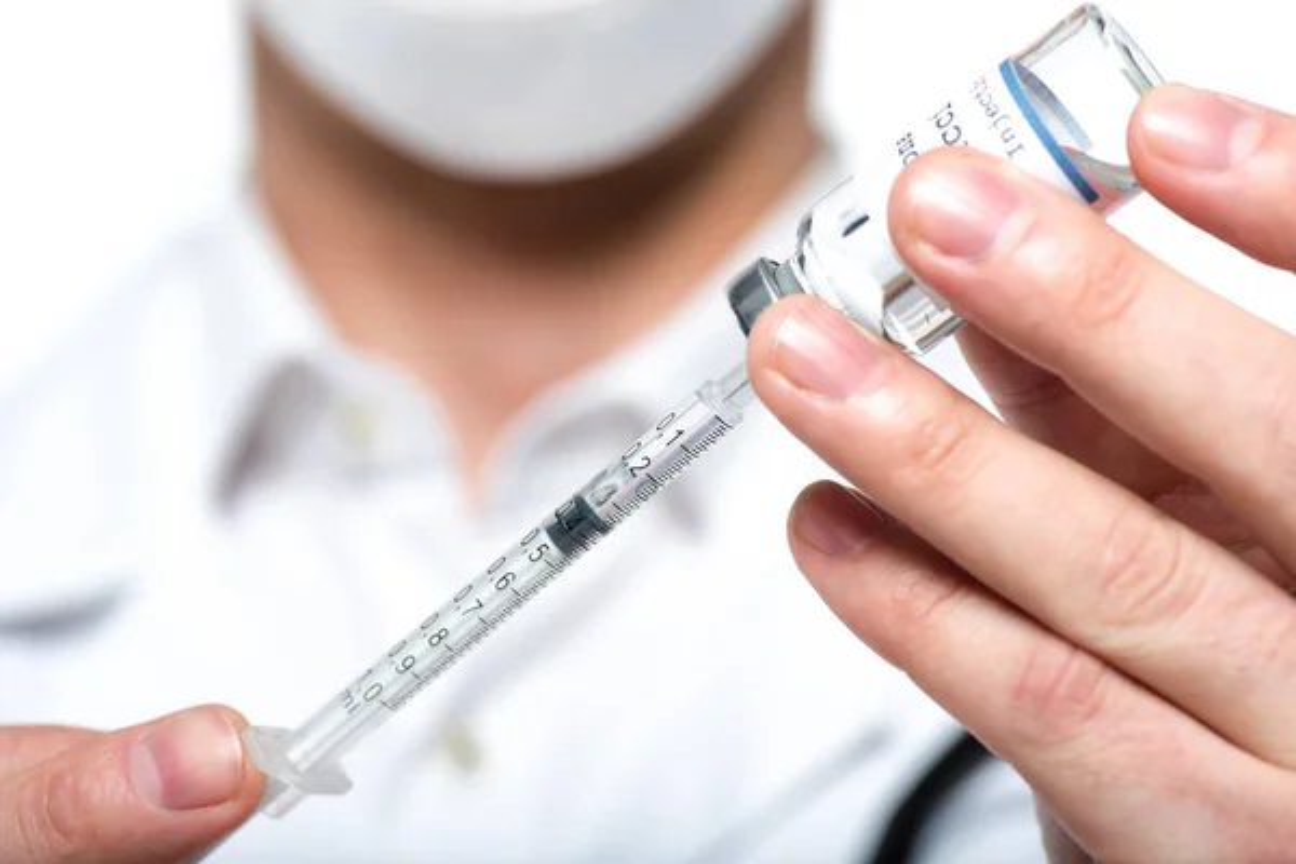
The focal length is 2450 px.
[INFO] the shirt collar at (312, 357) vs the surface at (1037, 683) depth delta (cm): 21.1
[INFO] the surface at (465, 46) vs the vial label at (862, 201) closest: vial label at (862, 201)
[INFO] depth of the surface at (1061, 115) (cm): 32.8
[INFO] depth at the surface at (1184, 428) (cm): 32.5
[INFO] true distance the shirt collar at (312, 357) to the surface at (1184, 428) (cm): 26.5
